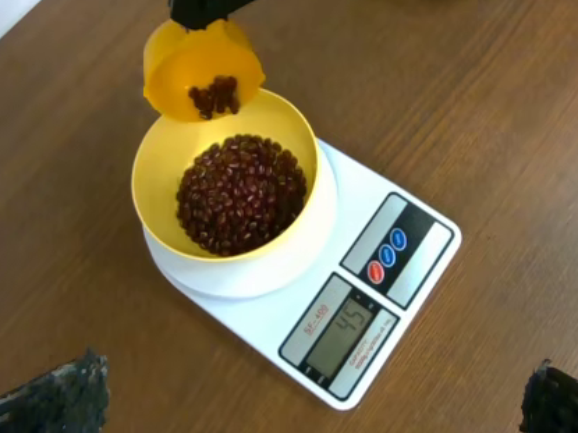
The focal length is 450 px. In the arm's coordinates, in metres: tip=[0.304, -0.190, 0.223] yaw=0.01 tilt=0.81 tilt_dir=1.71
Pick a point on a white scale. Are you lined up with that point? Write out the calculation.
White scale: pixel (412, 304)
Going straight down, the gripper lands at: (363, 391)
Gap right in the picture ≈ 0.035 m
Gap up in the picture ≈ 0.058 m
Picture right, in the arm's axes = (cos(yaw), sin(yaw)) = (cos(0.01), sin(0.01)) = (1.000, 0.010)
Picture up, in the arm's axes = (-sin(yaw), cos(yaw)) = (-0.010, 1.000)
Move = gap right × picture right + gap up × picture up = 0.035 × (1.000, 0.010) + 0.058 × (-0.010, 1.000) = (0.034, 0.058) m
New position = tip + move = (0.304, -0.190) + (0.034, 0.058) = (0.338, -0.132) m
Distance to move = √(0.034² + 0.058²) = 0.067 m
Lined up (within 0.02 m)? 0.067 ≥ 0.02, so no
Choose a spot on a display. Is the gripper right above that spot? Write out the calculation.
Display: pixel (343, 334)
Going straight down, the gripper lands at: (363, 391)
Gap right in the picture ≈ -0.013 m
Gap up in the picture ≈ 0.036 m
Picture right, in the arm's axes = (cos(yaw), sin(yaw)) = (cos(0.01), sin(0.01)) = (1.000, 0.010)
Picture up, in the arm's axes = (-sin(yaw), cos(yaw)) = (-0.010, 1.000)
Move = gap right × picture right + gap up × picture up = -0.013 × (1.000, 0.010) + 0.036 × (-0.010, 1.000) = (-0.013, 0.036) m
New position = tip + move = (0.304, -0.190) + (-0.013, 0.036) = (0.291, -0.154) m
Distance to move = √((-0.013)² + 0.036²) = 0.038 m
Lined up (within 0.02 m)? 0.038 ≥ 0.02, so no
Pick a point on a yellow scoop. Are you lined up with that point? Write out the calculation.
Yellow scoop: pixel (206, 68)
Going straight down, the gripper lands at: (363, 391)
Gap right in the picture ≈ -0.074 m
Gap up in the picture ≈ 0.161 m
Picture right, in the arm's axes = (cos(yaw), sin(yaw)) = (cos(0.01), sin(0.01)) = (1.000, 0.010)
Picture up, in the arm's axes = (-sin(yaw), cos(yaw)) = (-0.010, 1.000)
Move = gap right × picture right + gap up × picture up = -0.074 × (1.000, 0.010) + 0.161 × (-0.010, 1.000) = (-0.076, 0.160) m
New position = tip + move = (0.304, -0.190) + (-0.076, 0.160) = (0.228, -0.030) m
Distance to move = √((-0.076)² + 0.160²) = 0.177 m
Lined up (within 0.02 m)? 0.177 ≥ 0.02, so no
